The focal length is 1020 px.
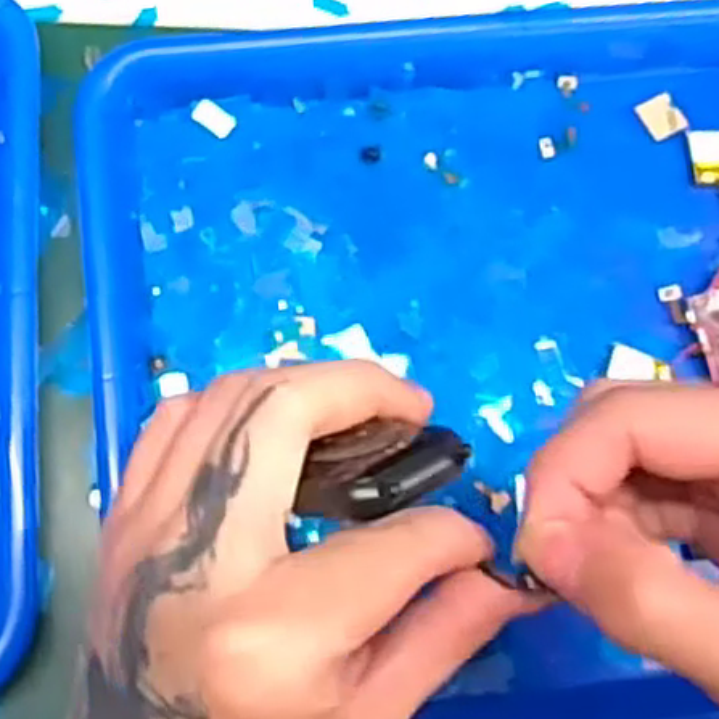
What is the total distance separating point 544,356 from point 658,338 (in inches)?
1.64

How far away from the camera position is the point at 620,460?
25.4 cm

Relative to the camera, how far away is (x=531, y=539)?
0.256 meters

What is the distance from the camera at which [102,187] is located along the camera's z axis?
34.6cm

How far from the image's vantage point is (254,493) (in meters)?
0.226

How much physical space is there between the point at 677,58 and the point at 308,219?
165 millimetres

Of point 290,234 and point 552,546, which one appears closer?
point 552,546

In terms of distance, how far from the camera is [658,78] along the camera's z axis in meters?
0.415

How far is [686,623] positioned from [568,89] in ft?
0.777

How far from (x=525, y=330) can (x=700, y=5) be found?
0.157 meters

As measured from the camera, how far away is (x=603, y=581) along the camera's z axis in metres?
0.240

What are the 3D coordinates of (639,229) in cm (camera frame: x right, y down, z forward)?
(10.2, -5.1, 40.0)

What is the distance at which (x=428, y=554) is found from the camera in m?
0.243

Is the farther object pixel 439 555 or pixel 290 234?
pixel 290 234

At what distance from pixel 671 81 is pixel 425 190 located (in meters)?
0.111

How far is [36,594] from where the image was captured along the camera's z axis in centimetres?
31.7

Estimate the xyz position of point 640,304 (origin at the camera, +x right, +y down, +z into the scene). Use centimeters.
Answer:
(9.9, -2.3, 39.3)

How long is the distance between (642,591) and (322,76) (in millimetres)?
221

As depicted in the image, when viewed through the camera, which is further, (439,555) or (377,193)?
(377,193)

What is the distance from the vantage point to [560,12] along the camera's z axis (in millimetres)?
419

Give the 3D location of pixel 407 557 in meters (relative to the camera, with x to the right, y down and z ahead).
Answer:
(0.009, 0.041, 0.238)
